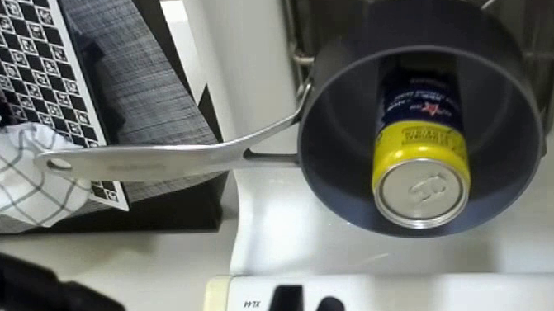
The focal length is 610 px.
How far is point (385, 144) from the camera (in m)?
0.349
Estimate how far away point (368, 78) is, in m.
0.473
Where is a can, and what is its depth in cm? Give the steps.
Pixel: (419, 180)
Opposite edges: (376, 141), (465, 141)
Apparent size = 465 - 376 = 89 px
Physical size ≈ 5.1 cm
Distance from the camera = focal length · physical size / apparent size = 610 · 5.1 / 89 = 35.0 cm
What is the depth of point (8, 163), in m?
0.700
